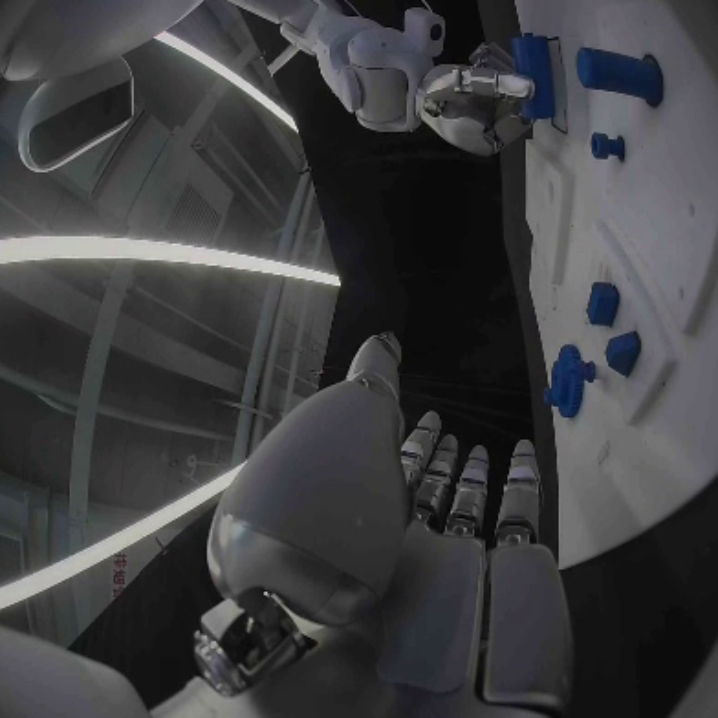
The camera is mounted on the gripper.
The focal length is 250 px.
The depth of the spot at pixel (365, 213) is 1.50 m.
The depth of the spot at pixel (233, 226) is 2.30 m.
The depth of the spot at pixel (403, 215) is 1.38 m.
The depth of the spot at pixel (544, 347) is 0.29 m.
The depth of the spot at pixel (180, 162) is 1.71 m.
The depth of the spot at pixel (202, 339) is 2.08 m.
The depth at the spot at pixel (422, 228) is 1.35 m.
